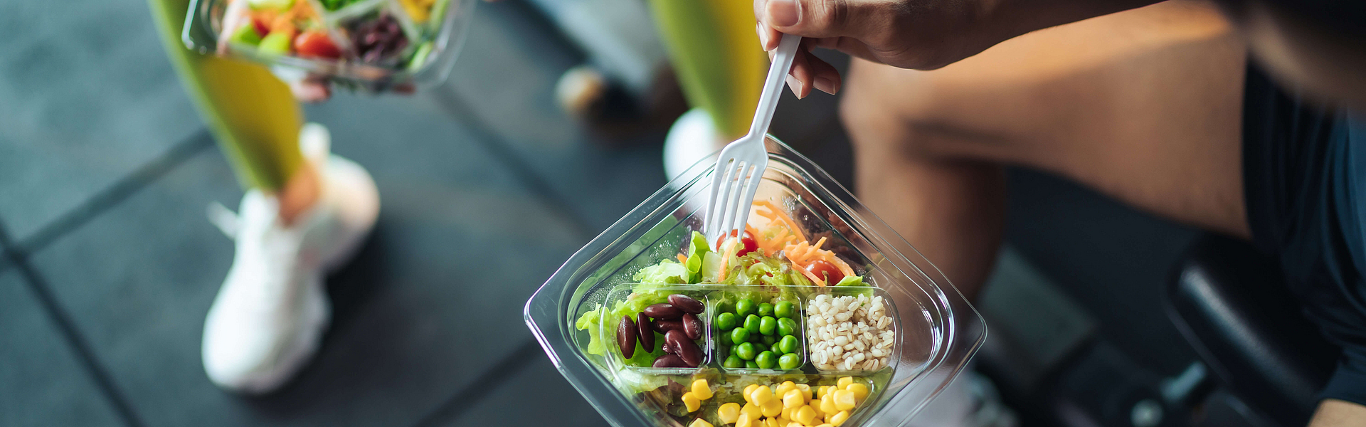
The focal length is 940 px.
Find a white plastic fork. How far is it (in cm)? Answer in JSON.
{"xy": [746, 155], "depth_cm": 39.3}
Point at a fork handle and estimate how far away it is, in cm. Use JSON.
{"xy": [773, 85], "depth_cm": 38.0}
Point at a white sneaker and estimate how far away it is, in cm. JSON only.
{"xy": [284, 274], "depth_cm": 70.0}
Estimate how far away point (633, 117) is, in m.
0.820
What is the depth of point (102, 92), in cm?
82.8
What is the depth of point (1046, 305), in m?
0.719
